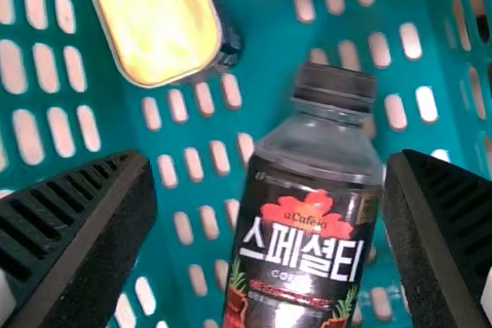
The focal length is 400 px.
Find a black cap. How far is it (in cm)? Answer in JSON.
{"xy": [331, 85], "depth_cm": 18.4}
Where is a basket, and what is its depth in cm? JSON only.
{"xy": [481, 10], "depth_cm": 17.1}
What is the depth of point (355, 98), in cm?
18.5
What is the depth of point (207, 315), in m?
0.258
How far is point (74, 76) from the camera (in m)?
0.219
